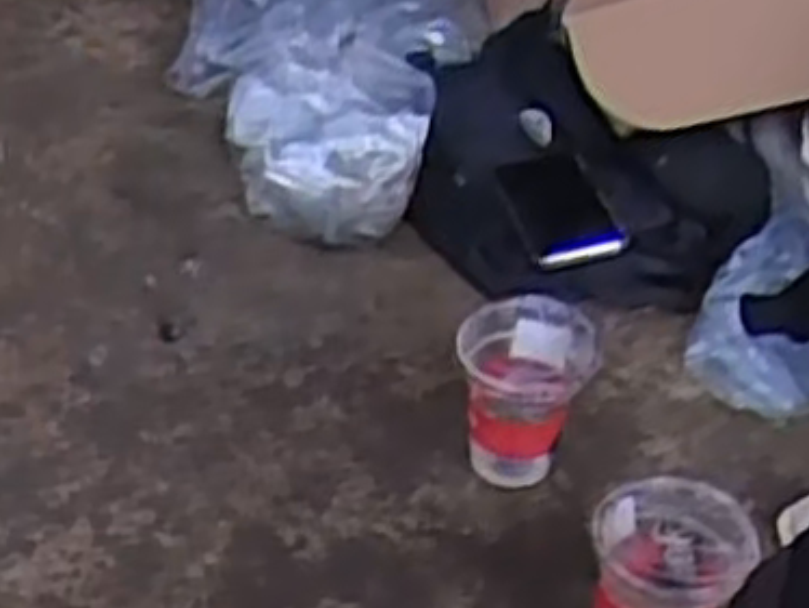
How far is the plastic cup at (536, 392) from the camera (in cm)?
102.0
